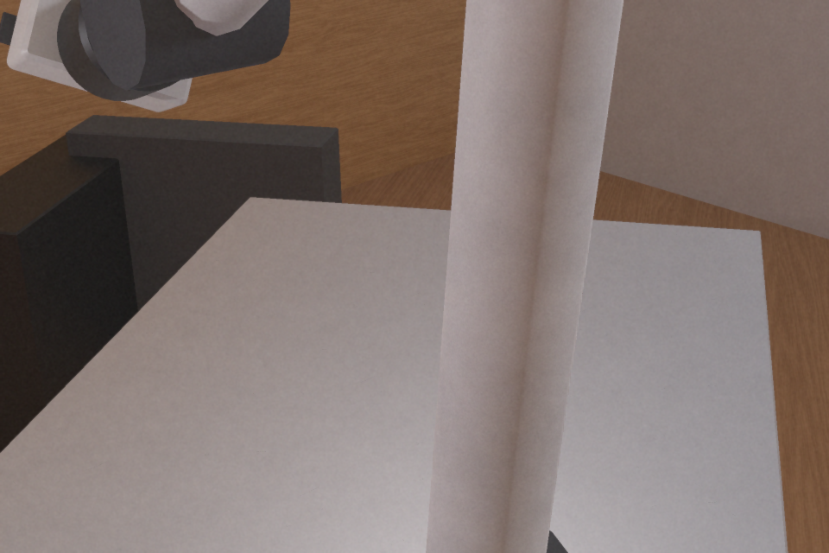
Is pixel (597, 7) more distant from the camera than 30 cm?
yes
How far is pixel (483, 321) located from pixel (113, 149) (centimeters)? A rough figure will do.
The Euclidean distance from pixel (483, 321) to pixel (113, 149) measures 235 cm.
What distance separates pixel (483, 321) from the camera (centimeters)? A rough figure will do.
Pixel (483, 321) appears at a camera distance of 45 cm.
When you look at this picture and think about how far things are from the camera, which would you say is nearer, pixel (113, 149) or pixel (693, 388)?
From the camera's viewpoint, the closer of pixel (113, 149) and pixel (693, 388) is pixel (693, 388).
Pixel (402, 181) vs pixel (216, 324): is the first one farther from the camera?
yes
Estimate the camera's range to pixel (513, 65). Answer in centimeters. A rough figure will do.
From where the picture was taken, pixel (513, 65) is about 40 cm away.
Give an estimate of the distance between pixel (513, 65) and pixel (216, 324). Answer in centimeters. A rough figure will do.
The distance of pixel (513, 65) from pixel (216, 324) is about 91 cm.
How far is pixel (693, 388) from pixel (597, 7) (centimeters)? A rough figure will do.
Going straight from pixel (693, 388) to pixel (597, 7) covers 79 cm.
